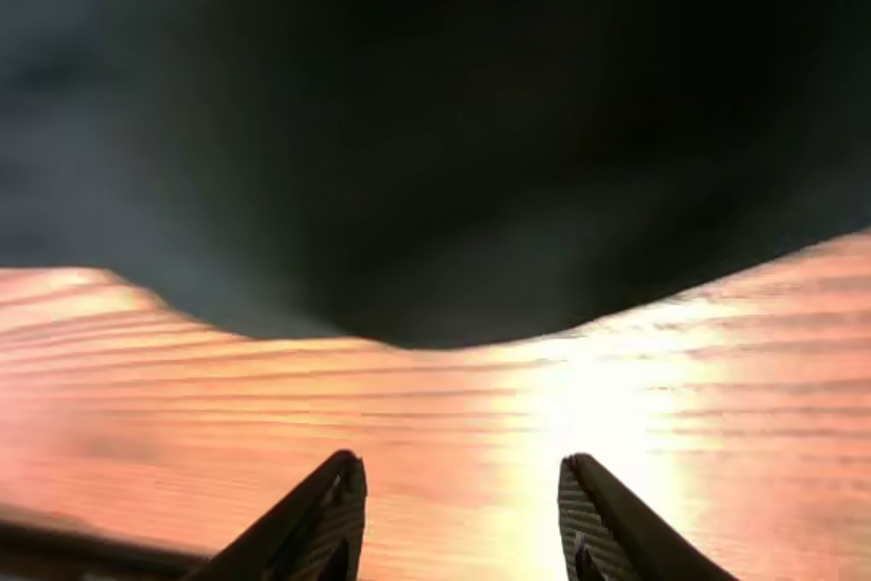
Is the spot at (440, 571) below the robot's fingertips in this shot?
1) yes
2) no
1

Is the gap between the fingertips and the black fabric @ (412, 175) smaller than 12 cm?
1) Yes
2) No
1

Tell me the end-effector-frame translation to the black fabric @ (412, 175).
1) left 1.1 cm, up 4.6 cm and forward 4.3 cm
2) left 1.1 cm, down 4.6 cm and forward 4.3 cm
1

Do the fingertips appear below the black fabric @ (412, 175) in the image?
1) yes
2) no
1

